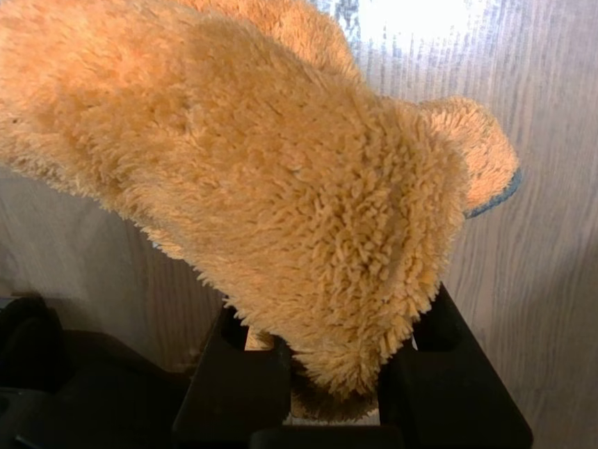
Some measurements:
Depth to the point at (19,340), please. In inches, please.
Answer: roughly 17.7 in
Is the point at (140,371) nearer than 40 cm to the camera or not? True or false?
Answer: false
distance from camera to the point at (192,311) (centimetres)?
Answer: roughly 52.5 cm
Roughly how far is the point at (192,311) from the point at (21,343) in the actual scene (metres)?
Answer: roughly 0.178 m
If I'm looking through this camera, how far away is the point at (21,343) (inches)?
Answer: roughly 17.8 in
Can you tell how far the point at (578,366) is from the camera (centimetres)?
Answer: roughly 56.2 cm
